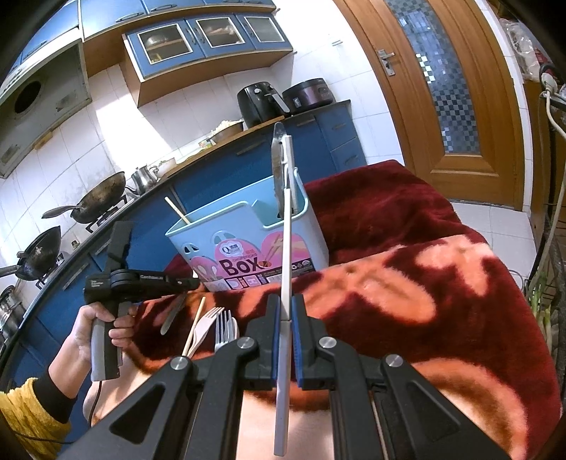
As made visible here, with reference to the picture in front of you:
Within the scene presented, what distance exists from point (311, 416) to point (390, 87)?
1482 millimetres

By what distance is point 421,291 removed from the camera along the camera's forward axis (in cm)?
15.6

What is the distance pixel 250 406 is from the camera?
0.448 ft

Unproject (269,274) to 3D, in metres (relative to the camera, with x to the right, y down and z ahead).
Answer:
(-0.018, 0.035, 0.263)

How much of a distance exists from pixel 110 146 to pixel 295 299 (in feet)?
4.331

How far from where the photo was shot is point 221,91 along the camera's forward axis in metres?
1.157

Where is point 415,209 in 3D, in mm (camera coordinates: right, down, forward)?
(173, -48, 245)

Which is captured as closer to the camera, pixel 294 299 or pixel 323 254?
pixel 294 299

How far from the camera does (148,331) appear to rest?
282 mm

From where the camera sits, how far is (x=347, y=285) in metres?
0.205

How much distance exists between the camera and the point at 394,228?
0.840ft

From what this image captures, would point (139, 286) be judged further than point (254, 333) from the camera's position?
Yes

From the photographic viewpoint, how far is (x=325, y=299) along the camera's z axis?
0.665 feet

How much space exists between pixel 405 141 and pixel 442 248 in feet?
4.294

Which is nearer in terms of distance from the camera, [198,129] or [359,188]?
[359,188]

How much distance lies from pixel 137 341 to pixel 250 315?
8.67 inches

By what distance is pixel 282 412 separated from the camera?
0.273 feet

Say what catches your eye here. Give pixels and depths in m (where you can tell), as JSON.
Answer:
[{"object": "long pale grey utensil handle", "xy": [286, 276], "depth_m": 0.132}, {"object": "metal handle", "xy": [167, 323], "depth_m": 0.274}, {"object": "metal utensil", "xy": [278, 156], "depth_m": 0.236}, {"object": "pale plastic fork", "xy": [207, 324], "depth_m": 0.233}, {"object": "white utensil", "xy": [230, 329], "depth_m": 0.205}, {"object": "wooden chopstick", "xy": [177, 210]}]
